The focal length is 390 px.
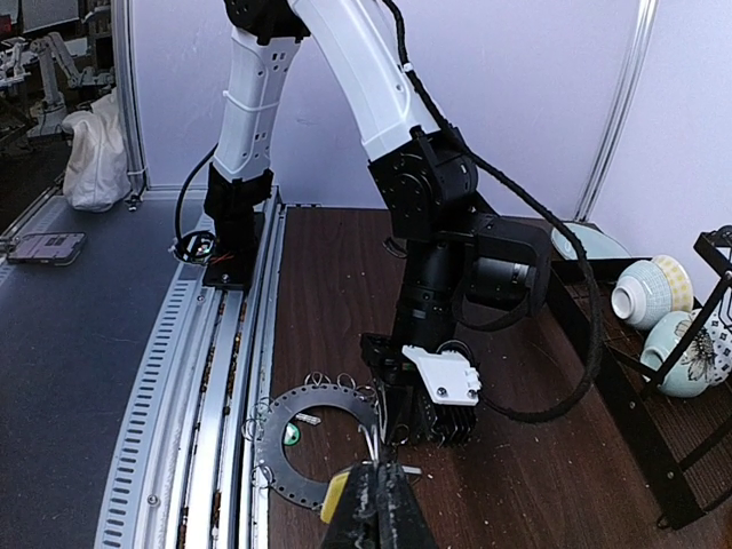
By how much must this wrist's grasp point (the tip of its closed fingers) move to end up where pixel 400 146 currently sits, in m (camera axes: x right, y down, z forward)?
(0.021, -0.147, 0.186)

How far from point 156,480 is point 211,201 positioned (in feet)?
1.16

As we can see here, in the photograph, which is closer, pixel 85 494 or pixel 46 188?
pixel 85 494

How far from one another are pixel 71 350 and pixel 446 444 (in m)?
0.45

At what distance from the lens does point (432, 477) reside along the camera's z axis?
336 millimetres

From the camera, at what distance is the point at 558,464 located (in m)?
0.35

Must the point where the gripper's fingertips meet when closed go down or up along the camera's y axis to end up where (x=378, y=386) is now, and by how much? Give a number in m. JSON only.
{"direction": "down", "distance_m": 0.048}

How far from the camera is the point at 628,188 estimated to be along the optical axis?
0.71 m

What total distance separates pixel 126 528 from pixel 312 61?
2.335 ft

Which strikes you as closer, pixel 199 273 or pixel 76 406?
pixel 76 406

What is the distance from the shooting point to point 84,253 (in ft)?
1.73

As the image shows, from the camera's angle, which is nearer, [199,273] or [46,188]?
[199,273]

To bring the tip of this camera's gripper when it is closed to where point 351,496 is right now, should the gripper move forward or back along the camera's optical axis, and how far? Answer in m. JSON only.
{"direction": "back", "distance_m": 0.018}

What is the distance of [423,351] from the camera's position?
319 millimetres

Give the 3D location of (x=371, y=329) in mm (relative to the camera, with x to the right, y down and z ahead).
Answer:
(0, 74, 487)

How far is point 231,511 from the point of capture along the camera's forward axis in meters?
0.28

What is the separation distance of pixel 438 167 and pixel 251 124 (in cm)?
24.6

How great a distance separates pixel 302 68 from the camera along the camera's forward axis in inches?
24.30

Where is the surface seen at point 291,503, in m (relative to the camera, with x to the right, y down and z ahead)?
(-0.072, 0.209, 0.302)

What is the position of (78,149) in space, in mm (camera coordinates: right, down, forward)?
(-549, -229, 561)

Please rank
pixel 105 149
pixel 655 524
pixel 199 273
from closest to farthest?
pixel 655 524
pixel 199 273
pixel 105 149

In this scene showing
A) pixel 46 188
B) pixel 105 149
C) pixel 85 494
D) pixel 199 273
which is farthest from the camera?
pixel 46 188

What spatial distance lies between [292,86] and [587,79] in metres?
0.60

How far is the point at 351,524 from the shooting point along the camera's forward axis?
0.210ft

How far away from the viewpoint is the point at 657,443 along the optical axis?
0.31 metres

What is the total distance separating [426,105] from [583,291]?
0.45 meters

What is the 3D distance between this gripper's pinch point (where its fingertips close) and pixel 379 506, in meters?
0.02
